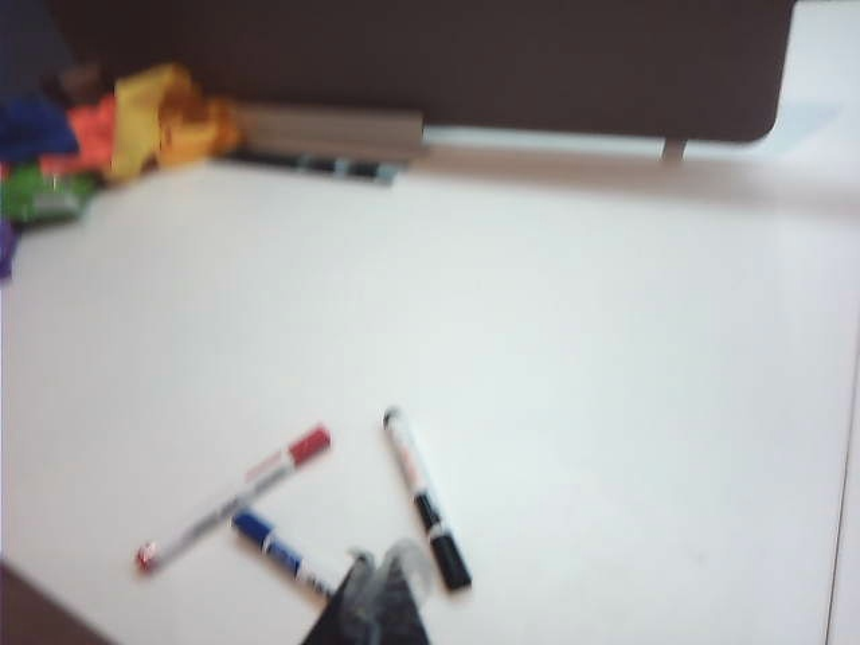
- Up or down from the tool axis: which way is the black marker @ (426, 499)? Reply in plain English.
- For pointing at the black marker @ (426, 499), the required vertical shift in the gripper's frame is down.
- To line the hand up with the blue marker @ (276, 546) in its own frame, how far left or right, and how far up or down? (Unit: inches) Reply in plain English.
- To center the blue marker @ (276, 546) on the tool axis, the gripper moves 4 inches left and 9 inches down.
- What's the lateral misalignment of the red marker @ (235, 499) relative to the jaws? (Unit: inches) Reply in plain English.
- The side-to-side move that centers the gripper on the red marker @ (235, 499) is 5 inches left.
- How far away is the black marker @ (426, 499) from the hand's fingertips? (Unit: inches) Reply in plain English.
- From the fingertips, the distance to the black marker @ (426, 499) comes to 12 inches.
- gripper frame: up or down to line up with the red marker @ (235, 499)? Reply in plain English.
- For pointing at the red marker @ (235, 499), the required vertical shift in the end effector's frame is down.
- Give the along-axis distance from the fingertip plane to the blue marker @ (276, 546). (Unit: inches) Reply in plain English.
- Counting only the direction the gripper points, the blue marker @ (276, 546) is ahead of the jaw tips by 7 inches.
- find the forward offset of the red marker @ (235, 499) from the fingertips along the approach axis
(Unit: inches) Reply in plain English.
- Counting only the direction the gripper points, the red marker @ (235, 499) is ahead of the jaw tips by 9 inches.
